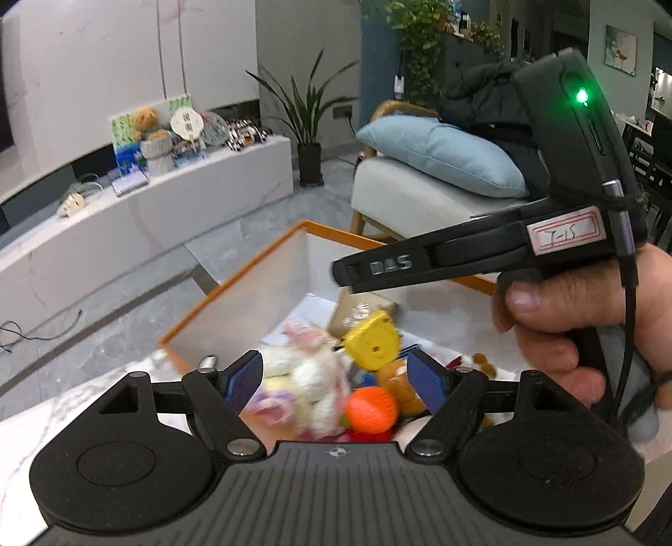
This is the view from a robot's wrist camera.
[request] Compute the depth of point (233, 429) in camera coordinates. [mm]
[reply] 67 millimetres
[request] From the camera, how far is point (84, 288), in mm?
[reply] 947 millimetres
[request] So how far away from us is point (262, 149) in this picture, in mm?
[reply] 1292 millimetres
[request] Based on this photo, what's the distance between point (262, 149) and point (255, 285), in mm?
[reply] 1179 millimetres
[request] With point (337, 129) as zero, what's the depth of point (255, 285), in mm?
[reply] -1584 millimetres
